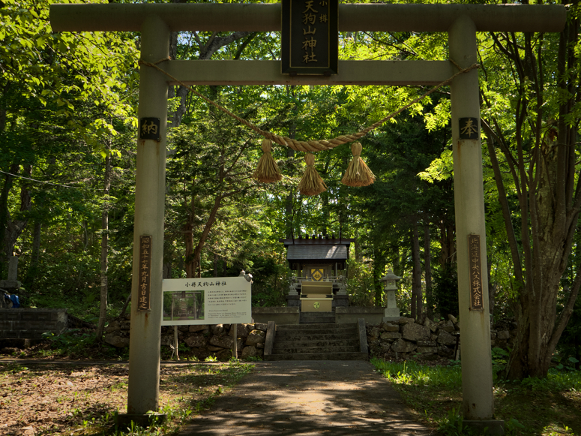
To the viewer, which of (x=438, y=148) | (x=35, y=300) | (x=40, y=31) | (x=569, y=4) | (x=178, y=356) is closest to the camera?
(x=569, y=4)

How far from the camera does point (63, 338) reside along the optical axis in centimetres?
1322

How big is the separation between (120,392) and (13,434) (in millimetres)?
1977

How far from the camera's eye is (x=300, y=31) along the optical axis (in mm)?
4803

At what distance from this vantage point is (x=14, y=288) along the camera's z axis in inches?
675

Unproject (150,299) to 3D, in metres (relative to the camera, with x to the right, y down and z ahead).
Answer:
(-1.30, 0.75, 4.60)

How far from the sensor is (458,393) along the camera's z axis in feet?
20.6

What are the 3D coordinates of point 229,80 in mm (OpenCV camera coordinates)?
(-597, -1362, 4838)

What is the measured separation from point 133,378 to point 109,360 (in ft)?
24.7

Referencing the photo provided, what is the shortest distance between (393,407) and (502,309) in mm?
10151

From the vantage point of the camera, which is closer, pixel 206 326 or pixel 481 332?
pixel 481 332

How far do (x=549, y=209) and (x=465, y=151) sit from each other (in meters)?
2.87

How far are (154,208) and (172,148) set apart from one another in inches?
350

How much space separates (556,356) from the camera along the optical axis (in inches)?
407

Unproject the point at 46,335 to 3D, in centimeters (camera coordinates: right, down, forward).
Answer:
(-641, 308, 1320)

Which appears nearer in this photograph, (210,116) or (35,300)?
(210,116)

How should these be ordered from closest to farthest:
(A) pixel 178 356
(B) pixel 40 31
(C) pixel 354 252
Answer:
(B) pixel 40 31, (A) pixel 178 356, (C) pixel 354 252

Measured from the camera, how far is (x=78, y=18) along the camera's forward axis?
4904mm

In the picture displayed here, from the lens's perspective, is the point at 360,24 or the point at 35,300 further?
the point at 35,300

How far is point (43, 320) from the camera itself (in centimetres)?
1352

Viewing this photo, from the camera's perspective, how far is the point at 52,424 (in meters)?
4.84

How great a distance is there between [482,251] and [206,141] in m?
8.86
